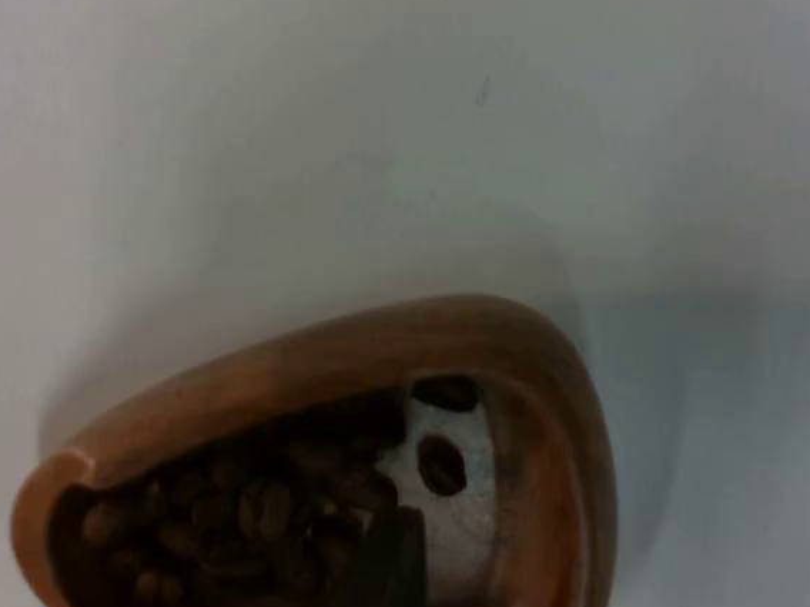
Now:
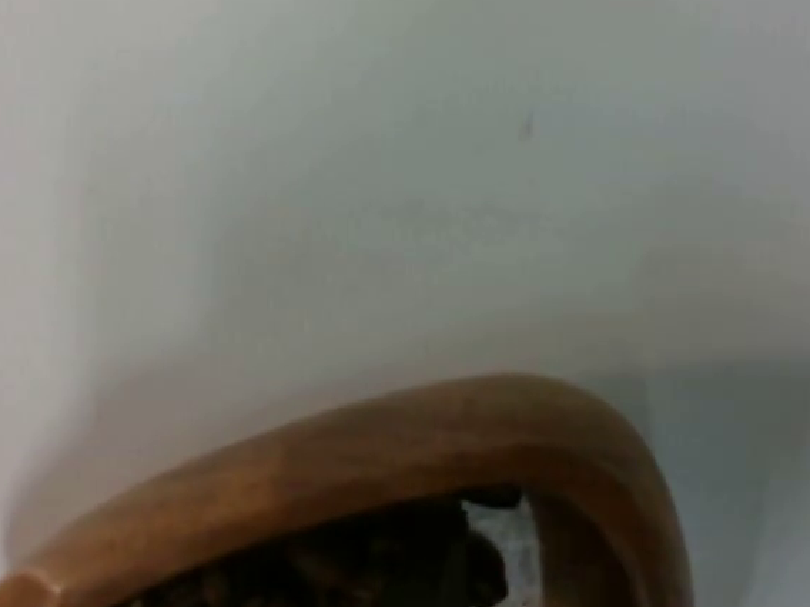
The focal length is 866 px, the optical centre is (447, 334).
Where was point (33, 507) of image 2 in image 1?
[74, 409]
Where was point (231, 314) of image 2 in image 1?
[241, 247]
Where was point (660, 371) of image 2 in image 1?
[594, 299]
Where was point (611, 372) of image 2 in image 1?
[553, 300]
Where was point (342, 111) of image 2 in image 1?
[334, 80]
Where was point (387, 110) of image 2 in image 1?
[370, 79]
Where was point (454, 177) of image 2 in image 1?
[424, 135]
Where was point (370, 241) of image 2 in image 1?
[355, 188]
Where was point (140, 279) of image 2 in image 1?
[166, 217]
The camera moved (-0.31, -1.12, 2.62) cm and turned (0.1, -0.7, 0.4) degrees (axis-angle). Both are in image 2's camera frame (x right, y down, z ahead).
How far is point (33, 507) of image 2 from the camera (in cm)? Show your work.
In image 1: (74, 409)
Lens distortion: small
With the camera's turn undone = (74, 409) rotated by (-0.1, 0.7, -0.4) degrees = (87, 413)
Parallax in y = 413 − 507 = -94 px
Pixels from centre = 413 − 334 = 79 px
Depth = (focal length × move down − pixels from centre × move ahead) ÷ parallax = (866 × (-1.12) − 79 × 2.62) ÷ (-94) = (-969.92 − 206.98) ÷ (-94) = -1176.9 ÷ (-94) = 12.5 cm
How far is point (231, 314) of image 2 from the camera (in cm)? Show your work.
In image 1: (241, 247)
Lens distortion: small
With the camera's turn undone = (241, 247) rotated by (-0.1, 0.7, -0.4) degrees = (252, 250)
Parallax in y = 250 − 314 = -64 px
Pixels from centre = 250 − 334 = -84 px
Depth = (focal length × move down − pixels from centre × move ahead) ÷ parallax = (866 × (-1.12) − (-84) × 2.62) ÷ (-64) = (-969.92 − (-220.08)) ÷ (-64) = -749.84 ÷ (-64) = 11.7 cm
